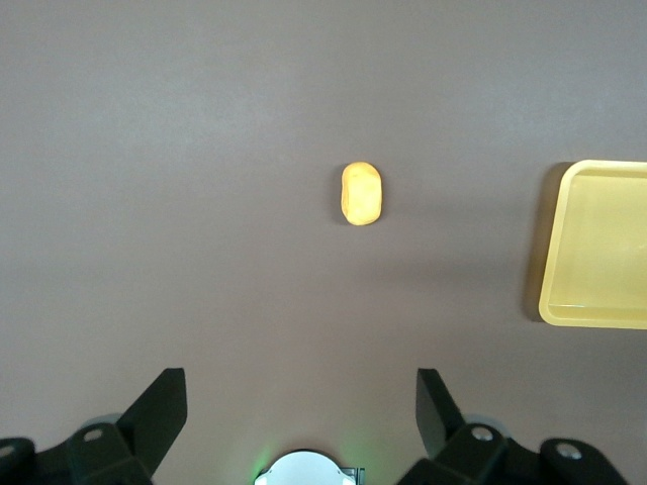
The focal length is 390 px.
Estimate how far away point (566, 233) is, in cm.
60.2
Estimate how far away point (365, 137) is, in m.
0.583
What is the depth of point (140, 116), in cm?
58.3
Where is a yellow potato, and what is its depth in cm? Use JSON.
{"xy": [360, 177], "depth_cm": 54.9}
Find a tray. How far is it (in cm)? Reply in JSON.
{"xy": [593, 287], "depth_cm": 62.1}
